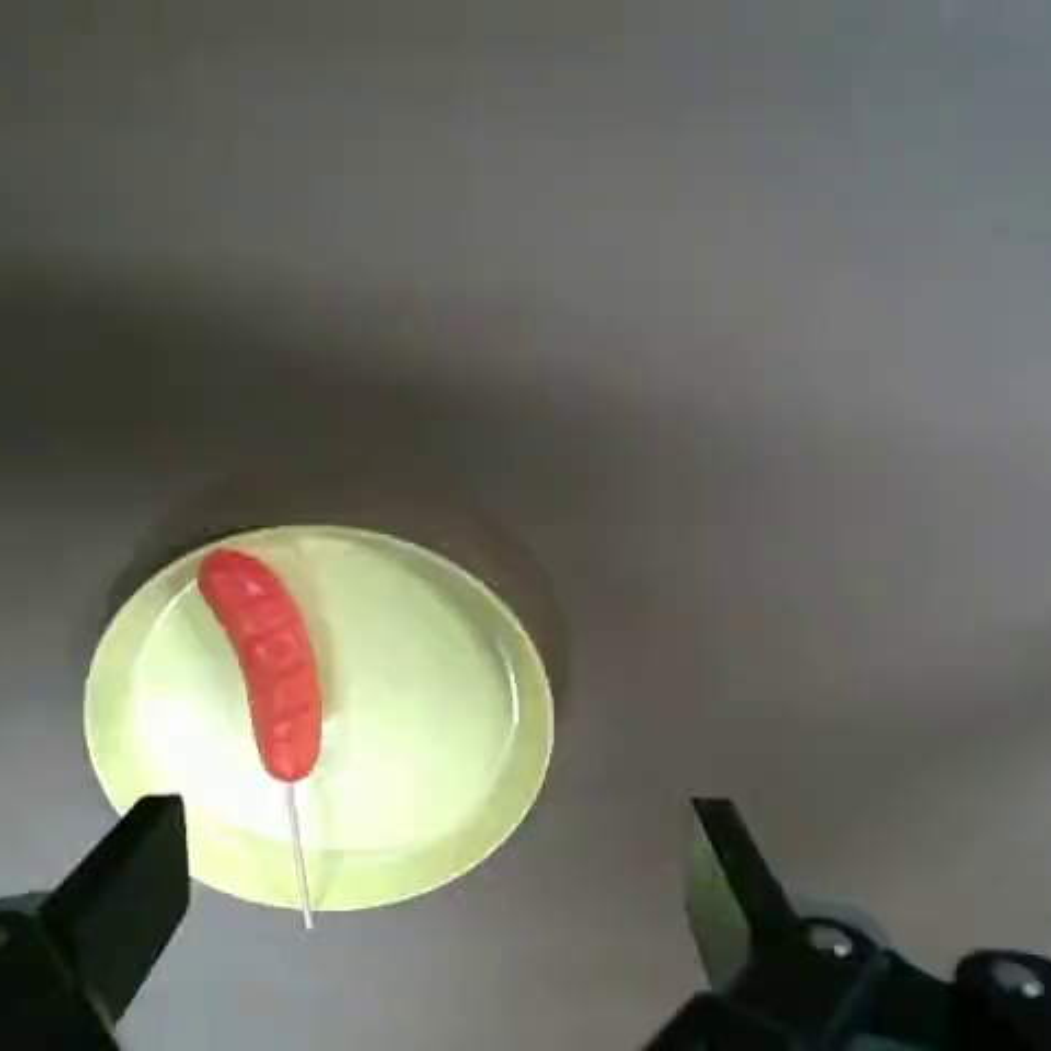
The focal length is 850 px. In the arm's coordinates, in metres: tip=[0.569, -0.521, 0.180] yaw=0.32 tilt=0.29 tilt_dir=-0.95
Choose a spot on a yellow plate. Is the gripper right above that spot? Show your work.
Yellow plate: at (430, 725)
Spot straight below the gripper: (431, 480)
Error right in the image ≈ -0.004 m
Error up in the image ≈ -0.110 m
Image right, in the arm's axes = (cos(yaw), sin(yaw)) = (cos(0.32), sin(0.32)) = (0.949, 0.315)
Image up, in the arm's axes = (-sin(yaw), cos(yaw)) = (-0.315, 0.949)
Move = error right × image right + error up × image up = -0.004 × (0.949, 0.315) + (-0.110) × (-0.315, 0.949) = (0.031, -0.106) m
Target = tip + move = (0.569, -0.521) + (0.031, -0.106) = (0.600, -0.627) m
Length of the move = √(0.031² + (-0.106)²) = 0.110 m
Lined up (within 0.02 m)? 0.110 ≥ 0.02, so no
